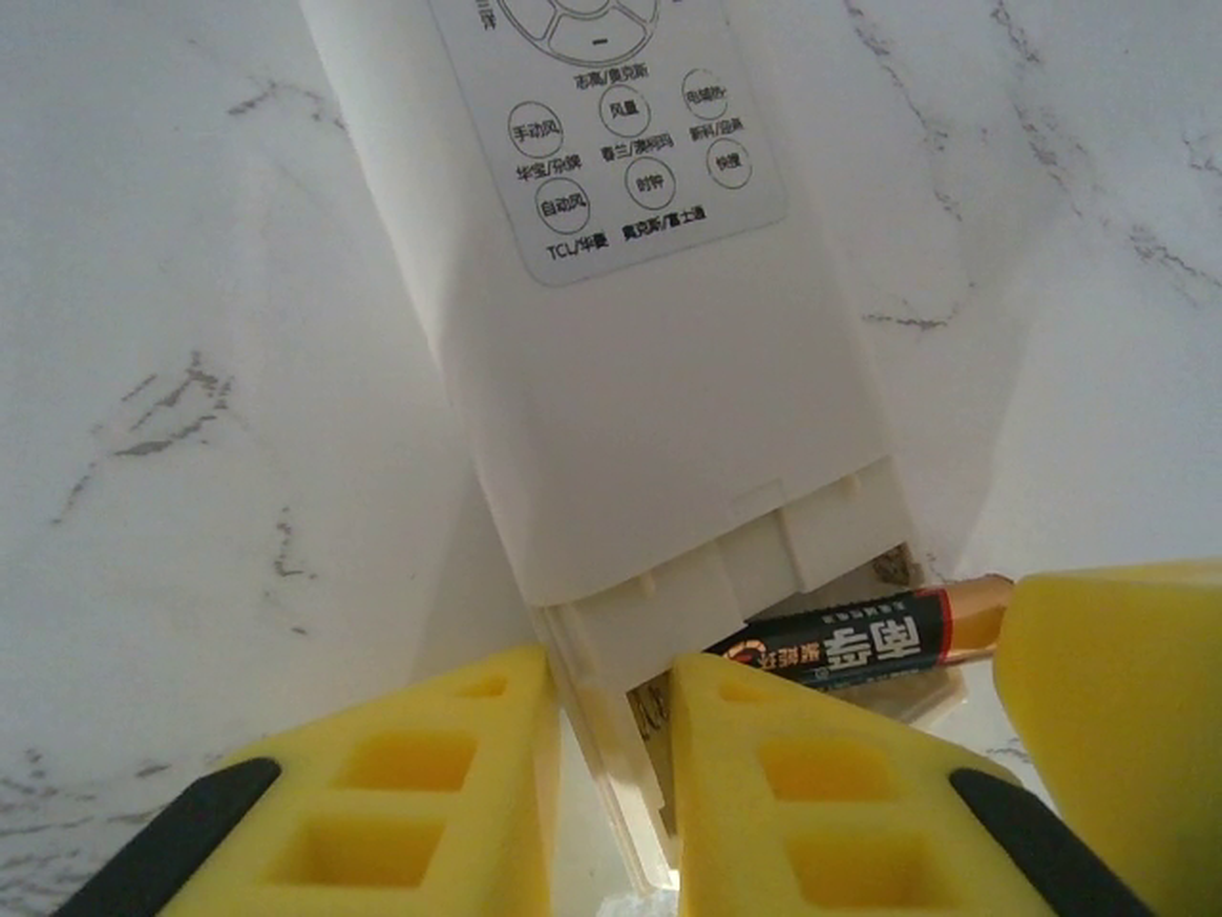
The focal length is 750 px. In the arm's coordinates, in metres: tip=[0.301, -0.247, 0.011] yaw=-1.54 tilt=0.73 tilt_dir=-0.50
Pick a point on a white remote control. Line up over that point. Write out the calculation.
White remote control: at (650, 421)
Going straight down, the gripper lands at: (616, 688)
Offset right in the image ≈ -0.003 m
Offset up in the image ≈ 0.032 m
Image right, in the arm's axes = (cos(yaw), sin(yaw)) = (cos(-1.54), sin(-1.54)) = (0.031, -1.000)
Image up, in the arm's axes = (-sin(yaw), cos(yaw)) = (1.000, 0.031)
Move = offset right * image right + offset up * image up = -0.003 * (0.031, -1.000) + 0.032 * (1.000, 0.031) = (0.032, 0.004) m
Goal = tip + move = (0.301, -0.247) + (0.032, 0.004) = (0.333, -0.243) m
Length of the move = sqrt(0.032^2 + 0.004^2) = 0.032 m
Lined up already (within 0.02 m)? 0.032 >= 0.02, so no
